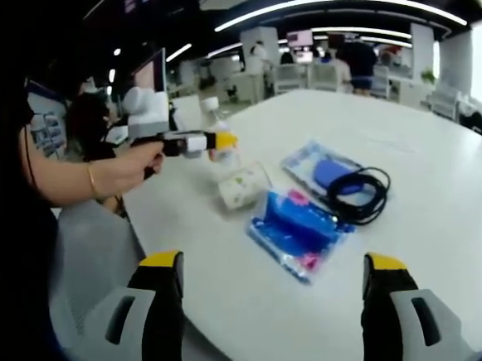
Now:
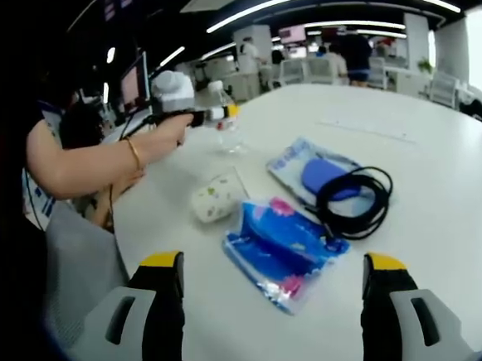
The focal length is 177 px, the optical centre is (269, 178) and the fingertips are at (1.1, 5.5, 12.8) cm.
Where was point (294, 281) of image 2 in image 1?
[311, 257]
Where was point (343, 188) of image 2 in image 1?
[349, 184]
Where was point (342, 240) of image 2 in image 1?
[349, 224]
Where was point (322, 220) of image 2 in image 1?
[332, 209]
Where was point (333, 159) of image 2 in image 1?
[340, 160]
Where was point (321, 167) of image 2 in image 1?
[330, 167]
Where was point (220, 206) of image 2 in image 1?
[246, 195]
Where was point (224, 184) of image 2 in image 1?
[250, 175]
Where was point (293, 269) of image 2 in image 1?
[310, 247]
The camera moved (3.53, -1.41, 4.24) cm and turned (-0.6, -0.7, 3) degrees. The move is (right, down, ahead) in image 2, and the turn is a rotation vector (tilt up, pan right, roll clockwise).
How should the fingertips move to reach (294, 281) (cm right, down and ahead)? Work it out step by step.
Same point in image 1: (311, 257)
Lens distortion: too large to triangulate
Depth ≈ 16.4 cm
Right of the camera ≈ 2.7 cm
Down from the camera ≈ 11.1 cm
From the fingertips = (right, down, depth) - fingertips = (2.7, 11.1, 16.4) - (1.1, 5.5, 12.8) = (1.6, 5.6, 3.6) cm
Between the fingers? no
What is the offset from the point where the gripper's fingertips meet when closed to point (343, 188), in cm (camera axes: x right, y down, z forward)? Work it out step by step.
Same point in image 1: (349, 184)
Lens distortion: small
Without the rotation = (349, 184) rotated by (0.6, 0.7, -3) degrees = (352, 178)
Parallax in y = 178 - 188 = -10 px
Pixels from centre = 178 - 178 = 0 px
Depth = (focal length * move down - pixels from centre * move ahead) / parallax = (177 * (-1.41) - 0 * 4.24) / (-10) = (-249.57 - 0) / (-10) = -249.57 / (-10) = 25.0 cm
Right of the camera ≈ 11.2 cm
Down from the camera ≈ 1.5 cm
From the fingertips = (right, down, depth) - fingertips = (11.2, 1.5, 25.0) - (1.1, 5.5, 12.8) = (10.1, -4.0, 12.2) cm
Between the fingers? no
